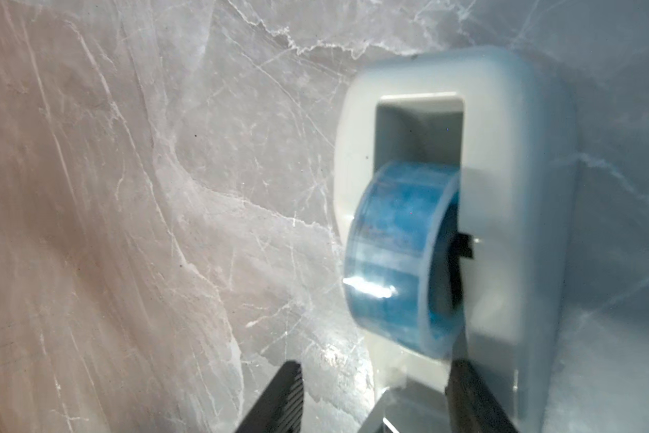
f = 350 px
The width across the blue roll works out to 3 cm.
